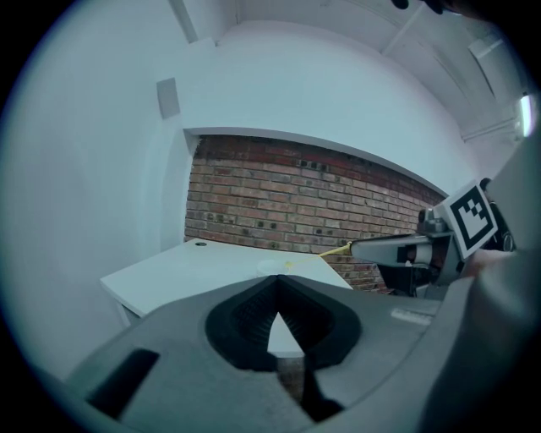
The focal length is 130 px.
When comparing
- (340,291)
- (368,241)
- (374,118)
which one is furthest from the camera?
(374,118)

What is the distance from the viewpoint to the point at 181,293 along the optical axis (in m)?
0.258

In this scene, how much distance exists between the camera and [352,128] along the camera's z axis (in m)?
0.582

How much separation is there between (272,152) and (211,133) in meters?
0.385

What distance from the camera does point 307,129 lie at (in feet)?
1.906

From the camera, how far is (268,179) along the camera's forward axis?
73.0 cm

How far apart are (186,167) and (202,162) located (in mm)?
103

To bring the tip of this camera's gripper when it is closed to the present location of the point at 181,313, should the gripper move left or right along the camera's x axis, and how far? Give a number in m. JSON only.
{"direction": "left", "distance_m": 0.050}

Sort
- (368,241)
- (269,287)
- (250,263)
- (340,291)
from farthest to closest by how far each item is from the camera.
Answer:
(250,263), (368,241), (269,287), (340,291)

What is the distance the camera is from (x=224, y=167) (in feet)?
2.352

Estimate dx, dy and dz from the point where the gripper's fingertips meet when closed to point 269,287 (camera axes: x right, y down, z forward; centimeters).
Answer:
(-1.1, 0.5, -1.4)

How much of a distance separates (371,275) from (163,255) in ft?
4.219

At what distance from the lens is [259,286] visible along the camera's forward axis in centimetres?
9.1

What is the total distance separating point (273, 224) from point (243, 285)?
653 mm

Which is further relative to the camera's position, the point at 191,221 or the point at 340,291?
the point at 191,221

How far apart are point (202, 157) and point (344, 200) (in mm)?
941

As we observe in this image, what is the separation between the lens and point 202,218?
721 mm

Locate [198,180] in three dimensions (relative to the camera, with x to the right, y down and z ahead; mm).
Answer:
(-461, -220, 712)

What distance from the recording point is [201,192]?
0.716 metres

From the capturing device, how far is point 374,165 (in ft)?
2.445

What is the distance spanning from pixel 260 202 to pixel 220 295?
678 millimetres

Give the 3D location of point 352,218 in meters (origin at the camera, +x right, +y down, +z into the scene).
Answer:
(0.517, 0.018, 0.754)

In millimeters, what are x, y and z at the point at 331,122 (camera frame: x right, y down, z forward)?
(328, -521, 578)

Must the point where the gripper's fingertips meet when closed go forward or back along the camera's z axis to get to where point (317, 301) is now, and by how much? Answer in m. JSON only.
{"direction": "back", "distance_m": 0.046}

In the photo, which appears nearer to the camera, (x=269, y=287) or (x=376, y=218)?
(x=269, y=287)

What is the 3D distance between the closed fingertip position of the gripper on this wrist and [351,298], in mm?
63

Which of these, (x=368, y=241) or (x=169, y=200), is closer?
(x=368, y=241)
